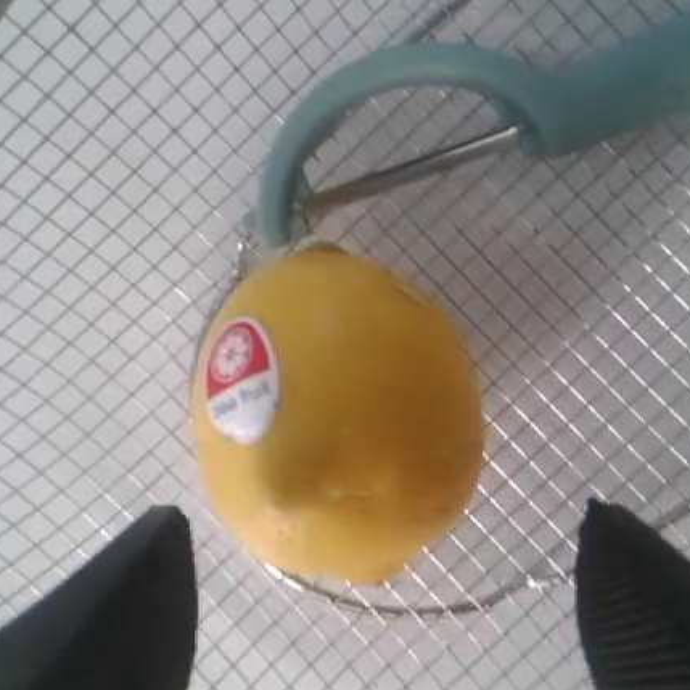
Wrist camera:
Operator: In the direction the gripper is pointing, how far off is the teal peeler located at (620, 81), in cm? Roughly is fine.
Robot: Approximately 8 centimetres.
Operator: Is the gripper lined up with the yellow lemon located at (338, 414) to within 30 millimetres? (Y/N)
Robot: Y.
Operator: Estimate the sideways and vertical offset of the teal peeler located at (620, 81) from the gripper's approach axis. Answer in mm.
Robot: Right by 50 millimetres and up by 66 millimetres.
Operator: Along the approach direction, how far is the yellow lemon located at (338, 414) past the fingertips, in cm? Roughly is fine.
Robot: Approximately 2 centimetres.
